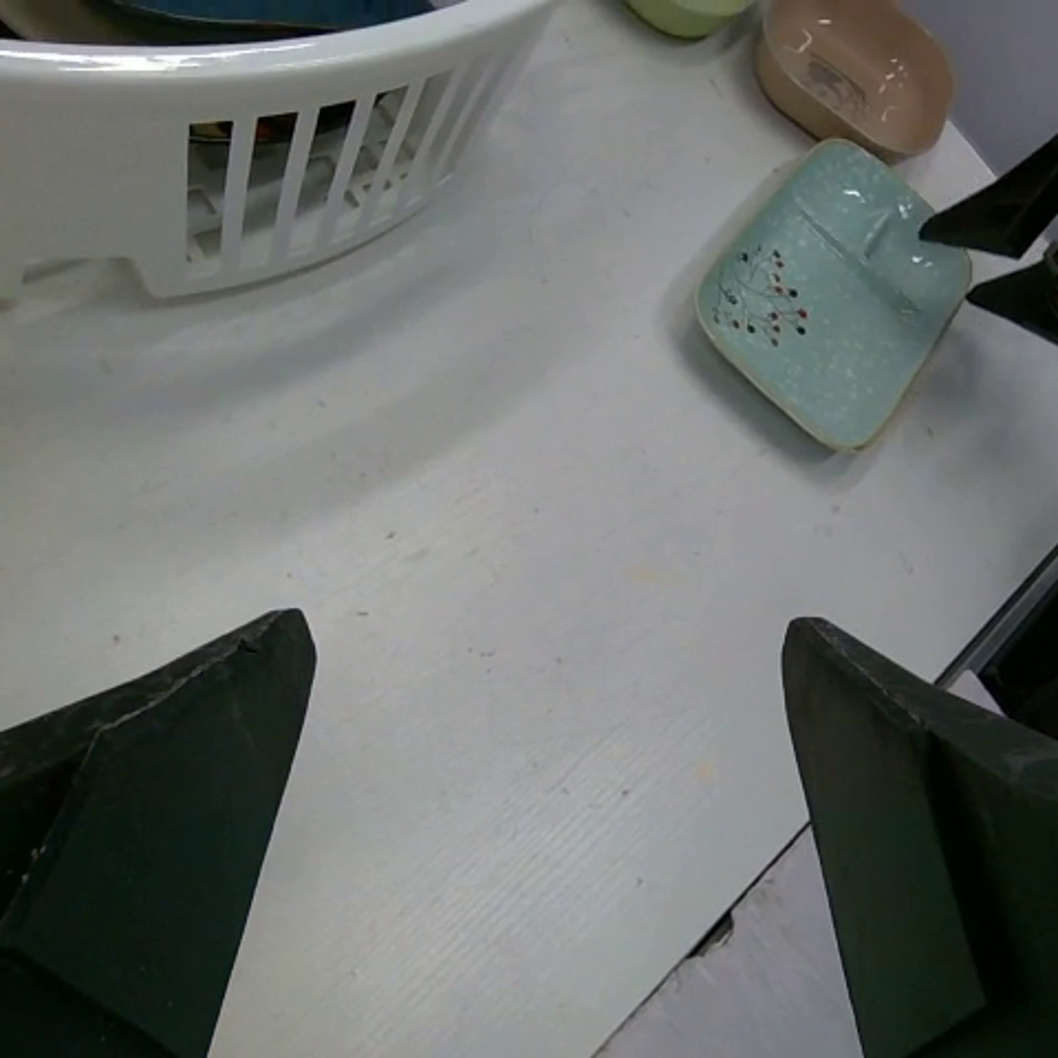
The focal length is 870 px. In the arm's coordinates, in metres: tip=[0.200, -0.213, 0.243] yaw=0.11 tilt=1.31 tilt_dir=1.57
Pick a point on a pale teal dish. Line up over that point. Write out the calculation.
Pale teal dish: at (827, 303)
Spot straight below the gripper: (345, 786)
Offset right in the picture ≈ 0.251 m
Offset up in the picture ≈ 0.291 m
Picture right, in the arm's axes = (cos(yaw), sin(yaw)) = (cos(0.11), sin(0.11)) = (0.994, 0.110)
Picture up, in the arm's axes = (-sin(yaw), cos(yaw)) = (-0.110, 0.994)
Move = offset right × picture right + offset up × picture up = 0.251 × (0.994, 0.110) + 0.291 × (-0.110, 0.994) = (0.217, 0.317) m
New position = tip + move = (0.200, -0.213) + (0.217, 0.317) = (0.417, 0.104) m
Length of the move = √(0.217² + 0.317²) = 0.384 m
Lined up to begin with (within 0.02 m)? 0.384 ≥ 0.02, so no
